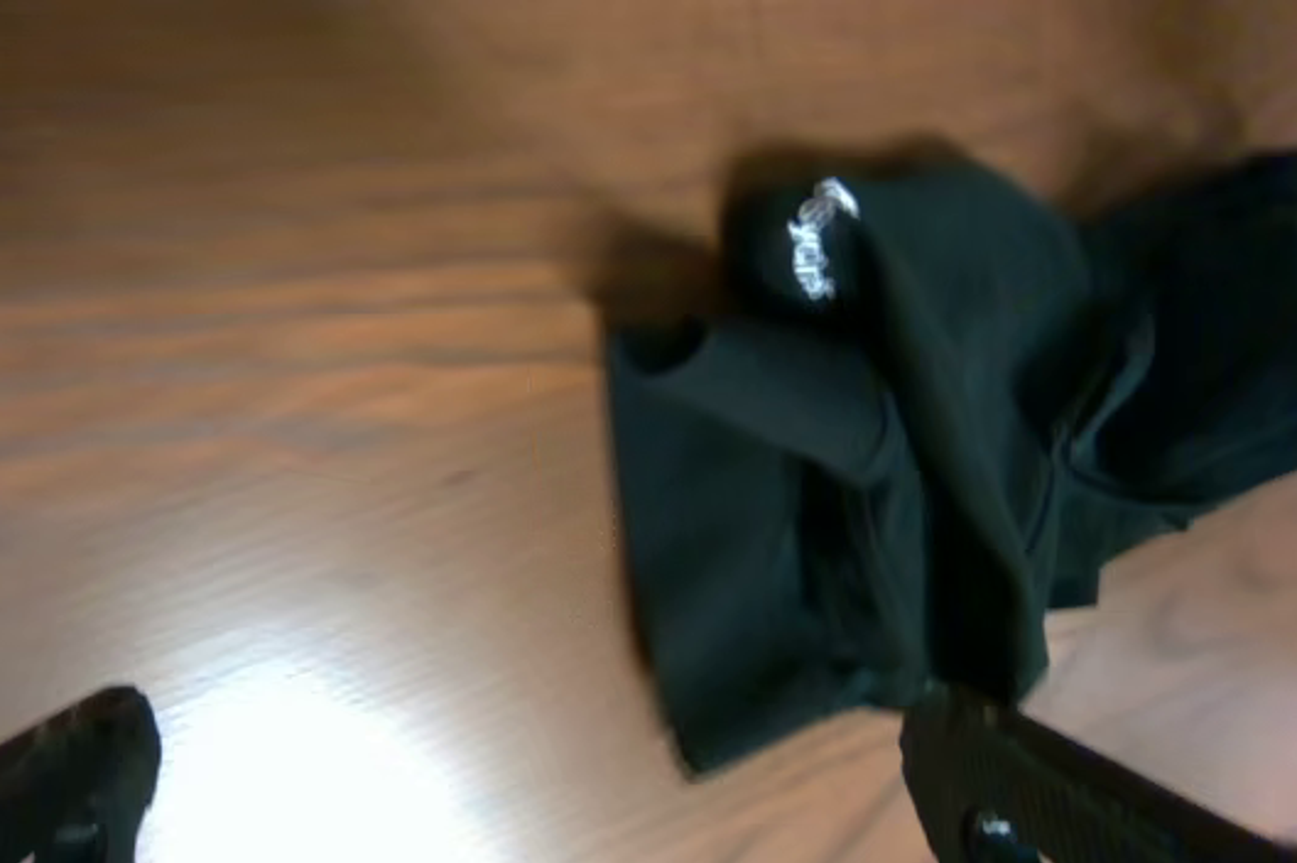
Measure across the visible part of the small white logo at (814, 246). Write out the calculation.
Physical size ≈ 3.3 cm
Edges: (804, 287), (833, 180)
Size in pixels = √((833 − 804)² + (287 − 180)²) = 111 px
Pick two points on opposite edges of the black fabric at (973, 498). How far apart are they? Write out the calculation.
Physical size ≈ 19.4 cm
Edges: (900, 176), (1019, 697)
Size in pixels = √((1019 − 900)² + (697 − 176)²) = 534 px
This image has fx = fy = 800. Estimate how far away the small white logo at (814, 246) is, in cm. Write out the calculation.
Depth = focal length × physical size / size in pixels = 800 × 3.3 / 111 = 23.8 cm
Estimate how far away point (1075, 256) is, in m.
0.310
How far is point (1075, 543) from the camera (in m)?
0.327
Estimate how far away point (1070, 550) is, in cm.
32.6
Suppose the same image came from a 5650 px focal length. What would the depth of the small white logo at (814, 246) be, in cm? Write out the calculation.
Depth = focal length × physical size / size in pixels = 5650 × 3.3 / 111 = 168.0 cm
